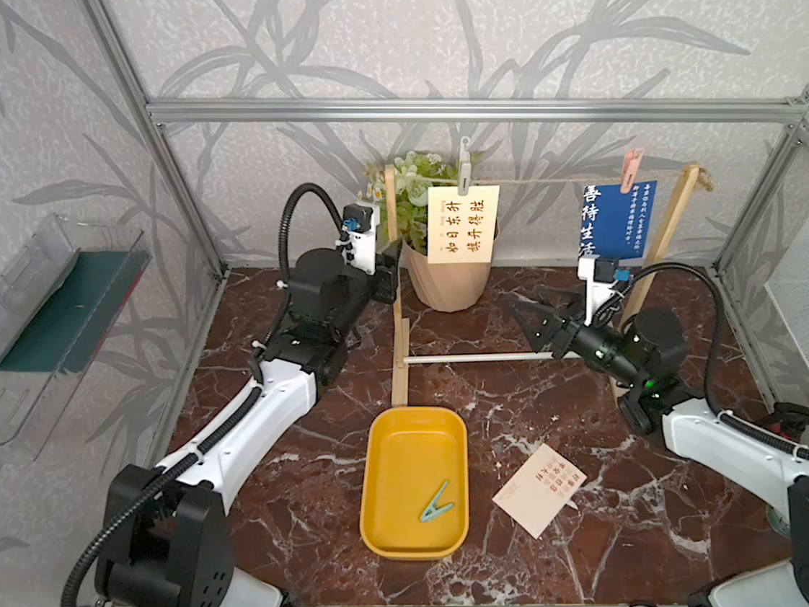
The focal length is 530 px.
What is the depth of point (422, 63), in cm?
91.7
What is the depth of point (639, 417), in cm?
65.8
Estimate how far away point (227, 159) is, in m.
1.062
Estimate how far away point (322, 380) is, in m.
0.618
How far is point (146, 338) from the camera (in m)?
0.999
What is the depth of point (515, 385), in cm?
102.8
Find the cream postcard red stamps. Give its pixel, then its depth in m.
(546, 482), 0.898 m
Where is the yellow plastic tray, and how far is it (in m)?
(409, 455), 0.921 m
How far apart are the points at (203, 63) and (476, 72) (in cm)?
47.1
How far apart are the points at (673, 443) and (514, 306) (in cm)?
26.1
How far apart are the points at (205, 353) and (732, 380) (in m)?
1.054
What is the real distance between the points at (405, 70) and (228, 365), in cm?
65.2
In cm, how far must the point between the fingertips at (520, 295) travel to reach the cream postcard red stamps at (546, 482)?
34.4
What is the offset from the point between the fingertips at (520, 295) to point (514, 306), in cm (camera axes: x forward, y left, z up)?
-4.0, 1.4, -1.6
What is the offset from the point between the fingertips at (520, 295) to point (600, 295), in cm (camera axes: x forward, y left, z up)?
-7.2, -9.4, -0.2
